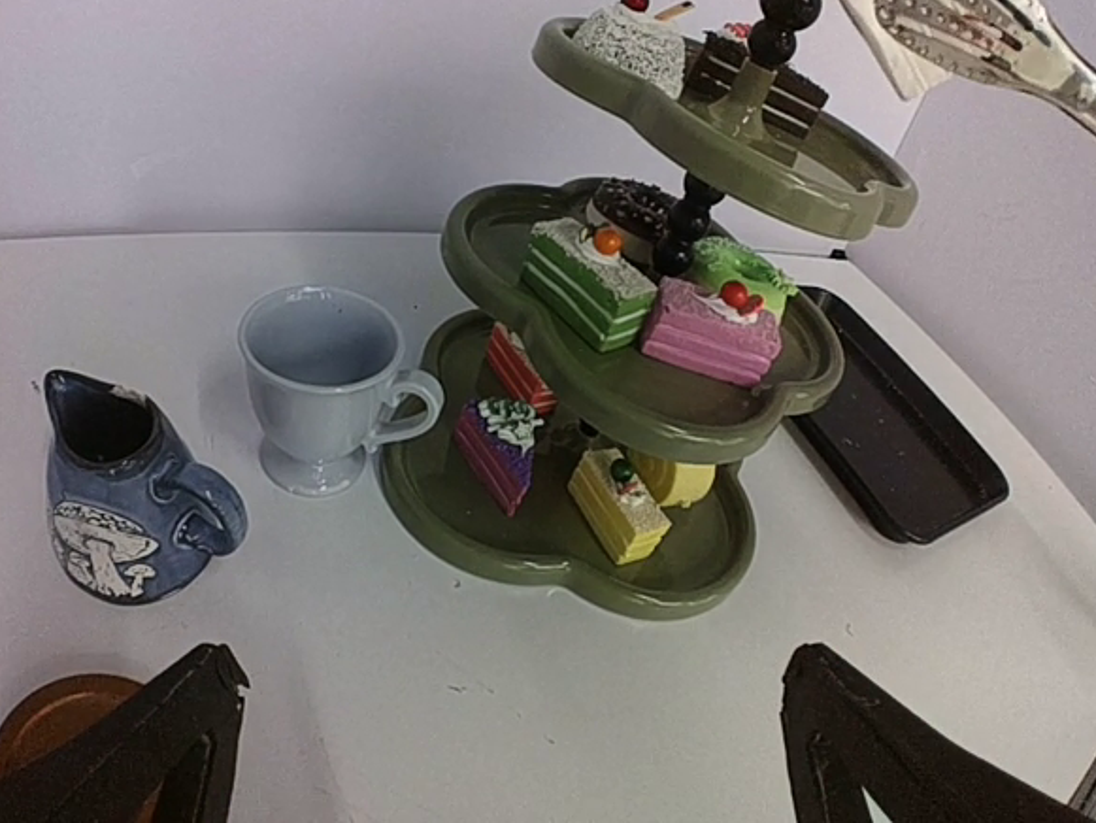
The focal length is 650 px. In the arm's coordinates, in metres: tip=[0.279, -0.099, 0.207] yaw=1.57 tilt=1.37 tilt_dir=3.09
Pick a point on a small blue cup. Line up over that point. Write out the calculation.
Small blue cup: pixel (121, 486)
Spot straight below the gripper: below the picture
Offset right in the picture ≈ -0.141 m
Offset up in the picture ≈ 0.116 m
Picture right, in the arm's axes = (cos(yaw), sin(yaw)) = (cos(1.57), sin(1.57)) = (0.001, 1.000)
Picture up, in the arm's axes = (-sin(yaw), cos(yaw)) = (-1.000, 0.001)
Move = offset right · picture right + offset up · picture up = -0.141 · (0.001, 1.000) + 0.116 · (-1.000, 0.001) = (-0.116, -0.141) m
Goal = tip + move = (0.279, -0.099) + (-0.116, -0.141) = (0.163, -0.240) m
Length of the move = √((-0.116)² + (-0.141)²) = 0.183 m
Lined up to begin with (within 0.02 m)? 0.183 ≥ 0.02, so no
